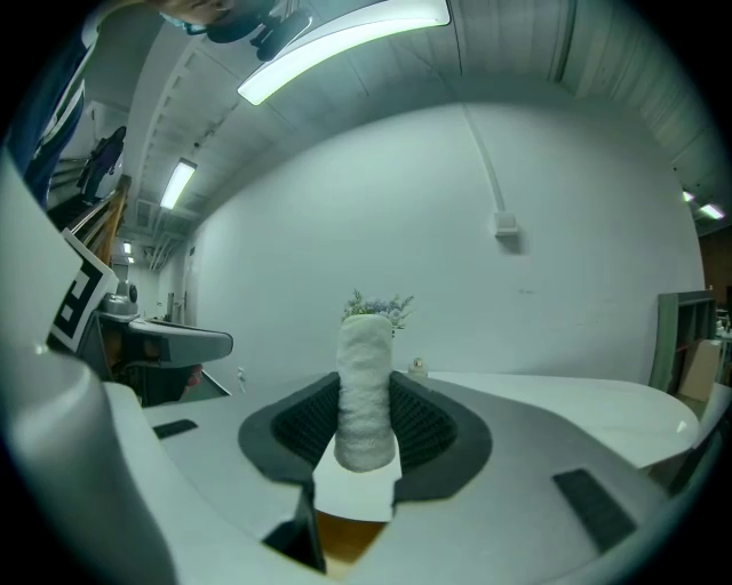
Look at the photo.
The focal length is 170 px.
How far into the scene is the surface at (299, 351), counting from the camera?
934 millimetres
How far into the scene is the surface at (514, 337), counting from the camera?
518 millimetres
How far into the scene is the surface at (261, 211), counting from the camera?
1233 millimetres
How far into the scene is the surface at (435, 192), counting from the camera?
680 millimetres
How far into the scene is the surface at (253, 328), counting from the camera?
1149 millimetres
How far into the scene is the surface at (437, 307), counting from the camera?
651 millimetres
